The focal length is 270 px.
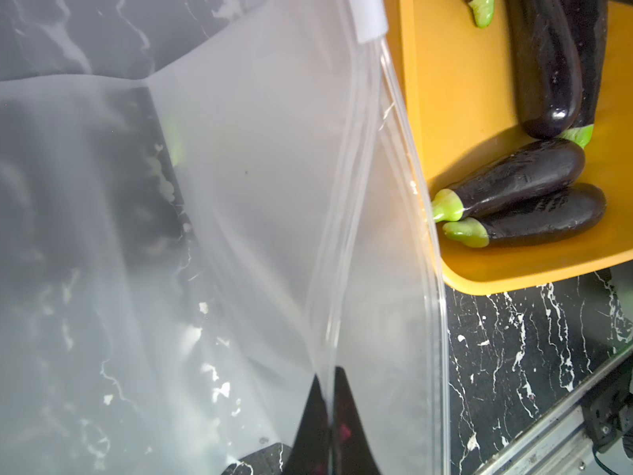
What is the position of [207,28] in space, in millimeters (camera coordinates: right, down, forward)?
(-70, -126, 172)

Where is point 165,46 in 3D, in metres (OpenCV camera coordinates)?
(-0.093, -0.111, 0.167)

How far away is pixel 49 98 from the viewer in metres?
0.155

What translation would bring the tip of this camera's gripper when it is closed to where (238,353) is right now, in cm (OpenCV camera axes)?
(-6.0, 2.8, 9.7)

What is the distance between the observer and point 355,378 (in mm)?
117

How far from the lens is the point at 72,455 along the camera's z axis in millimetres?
173

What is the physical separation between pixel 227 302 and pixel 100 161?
0.110 metres

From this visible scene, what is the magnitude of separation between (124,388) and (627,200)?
0.410 meters

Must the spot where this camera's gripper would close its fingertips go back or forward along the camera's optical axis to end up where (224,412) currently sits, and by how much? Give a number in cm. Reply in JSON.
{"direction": "forward", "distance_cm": 9.8}

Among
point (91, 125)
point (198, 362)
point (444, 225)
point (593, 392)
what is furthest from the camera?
point (593, 392)

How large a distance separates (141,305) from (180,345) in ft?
0.114

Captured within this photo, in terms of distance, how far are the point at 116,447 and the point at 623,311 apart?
525 mm

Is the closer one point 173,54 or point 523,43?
point 173,54

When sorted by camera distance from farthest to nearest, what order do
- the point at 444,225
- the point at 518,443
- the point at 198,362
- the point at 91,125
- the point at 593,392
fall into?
the point at 593,392 → the point at 518,443 → the point at 444,225 → the point at 198,362 → the point at 91,125

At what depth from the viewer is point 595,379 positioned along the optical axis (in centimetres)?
30.7

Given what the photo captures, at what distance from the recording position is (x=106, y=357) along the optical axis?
0.567 feet

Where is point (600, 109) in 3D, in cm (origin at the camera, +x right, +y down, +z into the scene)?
(26.2, -11.0, 22.6)

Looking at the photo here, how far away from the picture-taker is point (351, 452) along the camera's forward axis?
63mm

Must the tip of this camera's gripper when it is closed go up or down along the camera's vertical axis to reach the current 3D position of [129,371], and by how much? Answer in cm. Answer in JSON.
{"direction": "down", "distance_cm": 3.1}

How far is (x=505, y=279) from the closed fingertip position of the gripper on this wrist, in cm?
13.4

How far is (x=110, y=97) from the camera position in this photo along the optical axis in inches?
6.39

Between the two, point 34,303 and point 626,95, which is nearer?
point 34,303

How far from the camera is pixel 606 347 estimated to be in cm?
30.8

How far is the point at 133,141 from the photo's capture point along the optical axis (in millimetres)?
167

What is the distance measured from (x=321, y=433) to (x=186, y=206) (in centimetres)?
15.3

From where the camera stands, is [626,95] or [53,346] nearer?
[53,346]

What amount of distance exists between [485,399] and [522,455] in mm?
88
